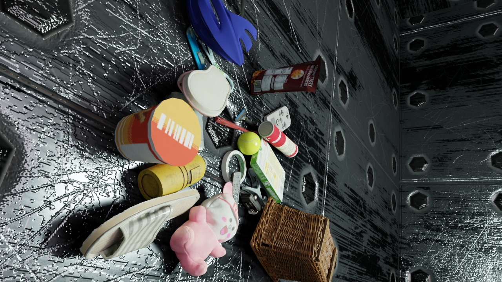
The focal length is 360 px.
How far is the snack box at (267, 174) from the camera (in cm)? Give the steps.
Edge pixels: (261, 139), (280, 202)
Physical size parallel to the image plane: about 19.9 cm
Apparent size = sqrt((280 - 261)^2 + (202 - 139)^2) = 66 px
Distance from the camera = focal length * physical size / apparent size = 360 * 19.9 / 66 = 108.5 cm
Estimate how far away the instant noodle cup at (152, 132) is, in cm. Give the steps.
Edge pixels: (114, 132), (200, 132)
Physical size parallel to the image plane: about 16.4 cm
Apparent size = 200 - 114 = 86 px
Distance from the camera = focal length * physical size / apparent size = 360 * 16.4 / 86 = 68.7 cm
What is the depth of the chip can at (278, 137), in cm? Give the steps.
Edge pixels: (259, 124), (297, 153)
Physical size parallel to the image plane: about 14.7 cm
Apparent size = sqrt((297 - 259)^2 + (153 - 124)^2) = 48 px
Distance from the camera = focal length * physical size / apparent size = 360 * 14.7 / 48 = 110.2 cm
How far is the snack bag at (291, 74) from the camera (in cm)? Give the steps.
Edge pixels: (252, 76), (319, 74)
Physical size parallel to the image plane: about 19.8 cm
Apparent size = sqrt((319 - 252)^2 + (76 - 74)^2) = 67 px
Distance from the camera = focal length * physical size / apparent size = 360 * 19.8 / 67 = 106.4 cm
